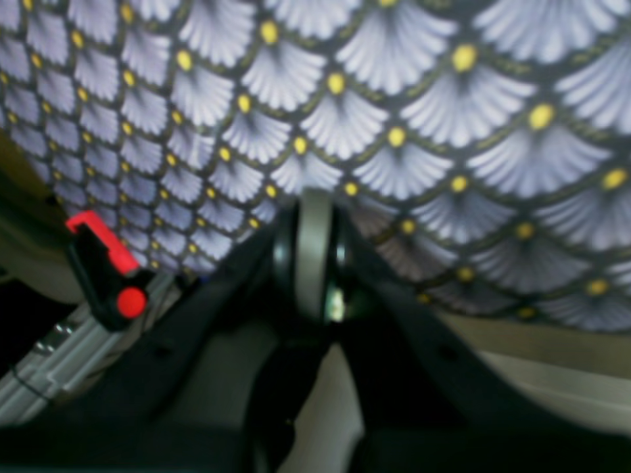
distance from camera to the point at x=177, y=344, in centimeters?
I'd say 6.6 centimeters.
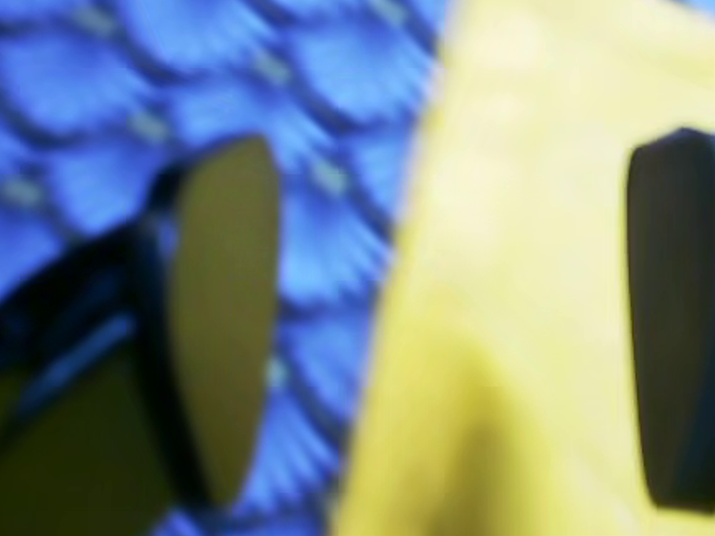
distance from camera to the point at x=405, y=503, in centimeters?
I'd say 17.0 centimeters.
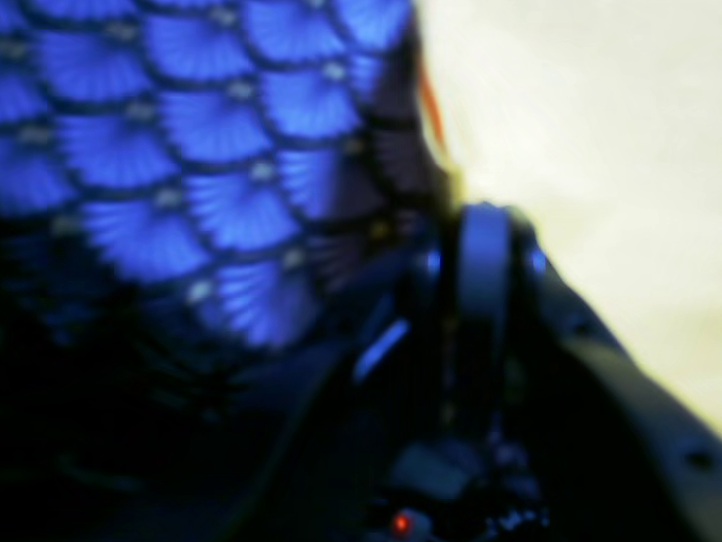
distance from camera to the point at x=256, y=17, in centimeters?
I'd say 19.7 centimeters.
